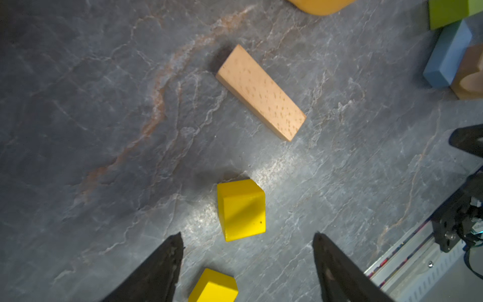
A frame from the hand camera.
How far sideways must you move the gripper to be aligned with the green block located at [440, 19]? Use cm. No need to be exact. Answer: right 21 centimetres
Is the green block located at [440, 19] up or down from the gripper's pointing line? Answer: up
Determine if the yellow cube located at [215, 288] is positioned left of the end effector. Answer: yes
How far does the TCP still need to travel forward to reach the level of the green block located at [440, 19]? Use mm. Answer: about 155 millimetres
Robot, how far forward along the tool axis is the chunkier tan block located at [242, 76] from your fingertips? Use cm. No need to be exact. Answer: about 7 centimetres
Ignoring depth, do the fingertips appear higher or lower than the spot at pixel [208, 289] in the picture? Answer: higher
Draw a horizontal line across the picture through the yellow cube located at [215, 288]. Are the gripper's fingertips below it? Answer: no
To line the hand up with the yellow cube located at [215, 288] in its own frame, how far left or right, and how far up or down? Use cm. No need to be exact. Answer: left 2 centimetres; down 7 centimetres
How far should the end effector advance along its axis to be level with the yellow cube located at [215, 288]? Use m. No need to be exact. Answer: about 0.01 metres
